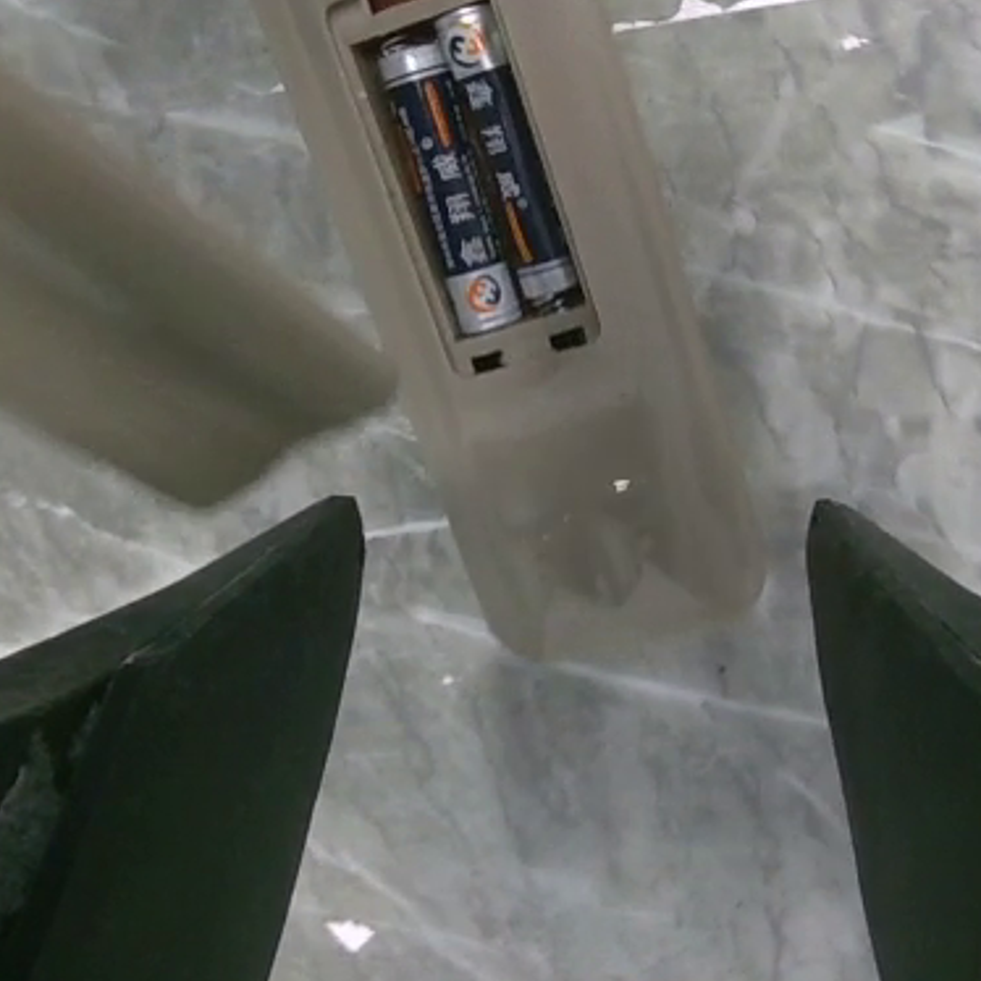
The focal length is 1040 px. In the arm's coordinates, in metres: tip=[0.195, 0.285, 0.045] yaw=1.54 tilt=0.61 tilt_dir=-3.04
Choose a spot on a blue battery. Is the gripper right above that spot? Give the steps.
Blue battery: pixel (418, 80)
Going straight down, the gripper lands at: (590, 495)
Error right in the image ≈ -0.023 m
Error up in the image ≈ 0.062 m
Image right, in the arm's axes = (cos(yaw), sin(yaw)) = (cos(1.54), sin(1.54)) = (0.031, 1.000)
Image up, in the arm's axes = (-sin(yaw), cos(yaw)) = (-1.000, 0.031)
Move = error right × image right + error up × image up = -0.023 × (0.031, 1.000) + 0.062 × (-1.000, 0.031) = (-0.063, -0.021) m
Target = tip + move = (0.195, 0.285) + (-0.063, -0.021) = (0.132, 0.264) m
Distance to move = √((-0.063)² + (-0.021)²) = 0.066 m
Lined up (within 0.02 m)? 0.066 ≥ 0.02, so no
